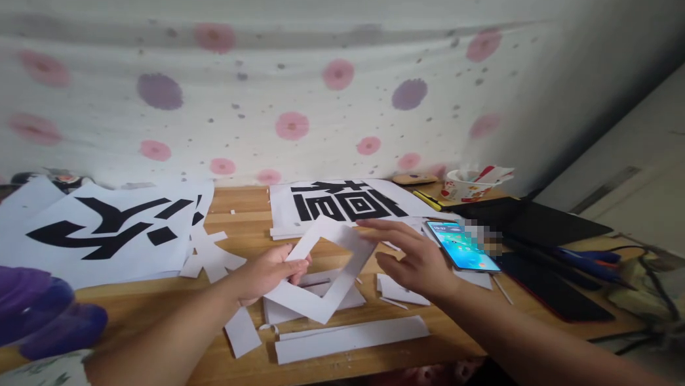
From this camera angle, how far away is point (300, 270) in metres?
0.249

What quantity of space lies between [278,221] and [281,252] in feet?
0.754

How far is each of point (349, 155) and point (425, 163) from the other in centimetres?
29.4

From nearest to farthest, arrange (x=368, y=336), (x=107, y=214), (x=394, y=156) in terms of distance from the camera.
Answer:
1. (x=368, y=336)
2. (x=107, y=214)
3. (x=394, y=156)

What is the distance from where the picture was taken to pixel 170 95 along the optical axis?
16.49 inches

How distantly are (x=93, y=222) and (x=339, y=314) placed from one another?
0.564 m

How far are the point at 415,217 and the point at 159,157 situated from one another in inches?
27.63

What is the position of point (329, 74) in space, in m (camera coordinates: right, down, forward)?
(-0.036, -0.362, 0.517)

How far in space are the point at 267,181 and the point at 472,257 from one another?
1.869 feet

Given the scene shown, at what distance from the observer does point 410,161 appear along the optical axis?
772mm

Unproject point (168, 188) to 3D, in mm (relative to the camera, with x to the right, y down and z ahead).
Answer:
(-525, -20, 538)

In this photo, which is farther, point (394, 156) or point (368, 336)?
point (394, 156)

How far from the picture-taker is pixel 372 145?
0.693 metres

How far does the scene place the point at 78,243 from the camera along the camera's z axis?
30.0 cm

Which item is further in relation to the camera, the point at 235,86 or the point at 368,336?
the point at 235,86

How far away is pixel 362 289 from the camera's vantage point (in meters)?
0.328

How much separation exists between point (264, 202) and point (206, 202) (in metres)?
0.160

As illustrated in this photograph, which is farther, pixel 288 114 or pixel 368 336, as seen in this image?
pixel 288 114

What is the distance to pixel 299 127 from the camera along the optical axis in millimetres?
575

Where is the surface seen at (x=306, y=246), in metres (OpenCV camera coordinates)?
(-0.049, 0.096, 0.270)

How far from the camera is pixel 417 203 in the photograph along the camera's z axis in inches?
23.71

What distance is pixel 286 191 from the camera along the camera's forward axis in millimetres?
619

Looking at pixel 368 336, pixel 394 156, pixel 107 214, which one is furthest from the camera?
pixel 394 156
